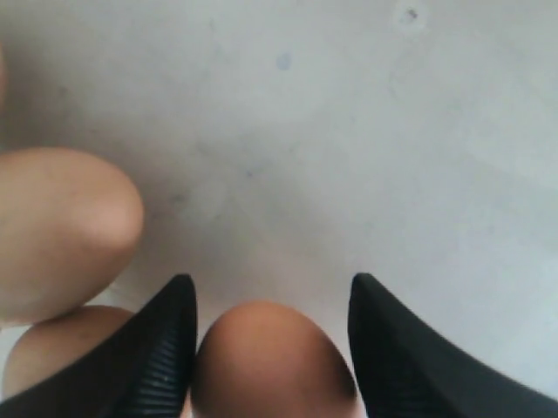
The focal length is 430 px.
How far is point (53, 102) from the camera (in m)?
0.125
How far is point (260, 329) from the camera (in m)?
0.100
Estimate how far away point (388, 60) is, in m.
0.104
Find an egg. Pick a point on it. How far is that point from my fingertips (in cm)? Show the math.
Where the fingertips would meet: at (275, 305), depth ≈ 12.0 cm
Egg: at (268, 365), depth ≈ 9.5 cm
Ahead = object depth - fingertip depth = 9.5 - 12.0 = -2.5 cm
Right of the fingertips ≈ -0.2 cm
Down from the fingertips ≈ 0.6 cm
Total distance = √(ahead² + right² + down²) = √((-2.5)² + (-0.2)² + 0.6²) = 2.6 cm
